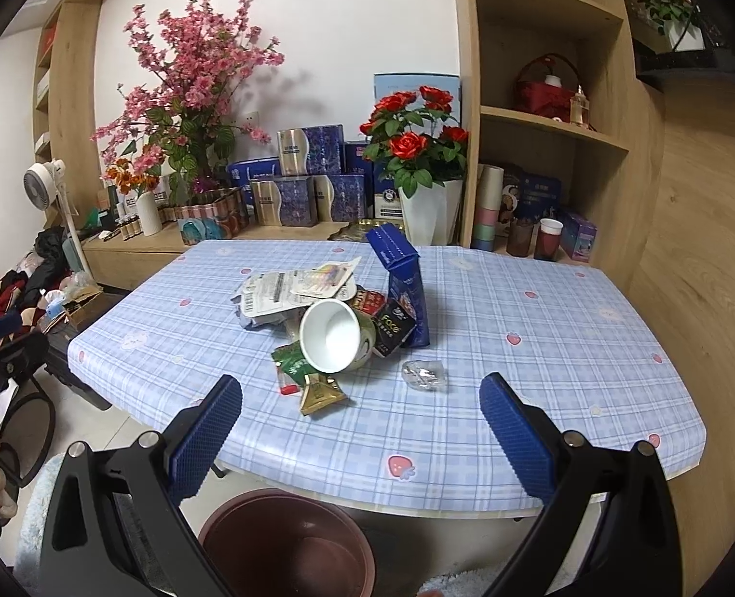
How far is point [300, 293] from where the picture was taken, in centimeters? 40.7 centimeters
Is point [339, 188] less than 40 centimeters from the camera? nope
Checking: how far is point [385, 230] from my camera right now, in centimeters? 40.8 centimeters
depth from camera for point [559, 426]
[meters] 0.285 meters
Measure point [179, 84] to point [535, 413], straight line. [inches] 49.1 inches
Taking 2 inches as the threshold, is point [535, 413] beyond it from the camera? yep
